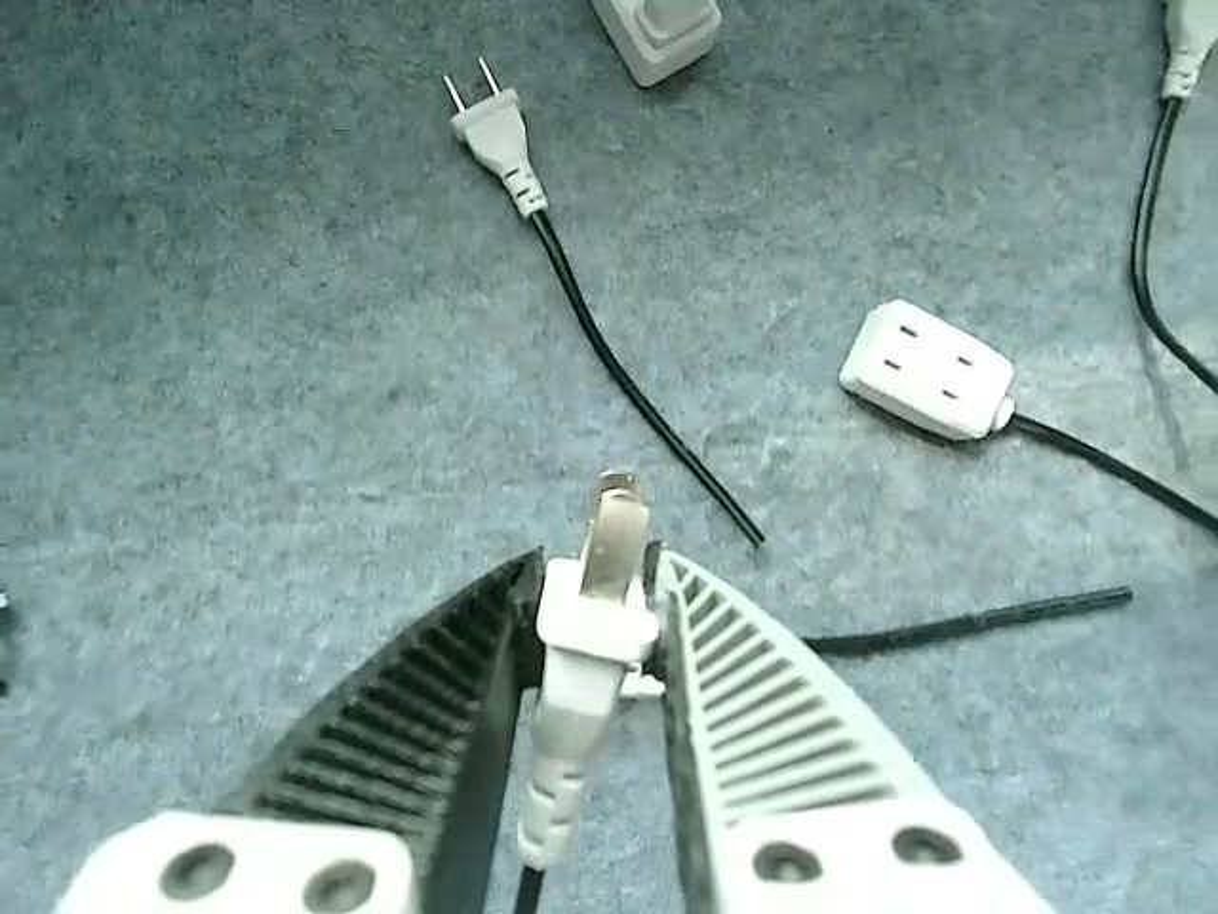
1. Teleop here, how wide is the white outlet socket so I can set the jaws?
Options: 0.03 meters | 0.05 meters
0.03 meters
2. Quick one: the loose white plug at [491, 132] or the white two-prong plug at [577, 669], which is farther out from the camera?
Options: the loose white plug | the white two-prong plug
the loose white plug
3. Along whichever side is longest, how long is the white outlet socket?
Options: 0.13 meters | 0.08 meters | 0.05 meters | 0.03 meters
0.05 meters
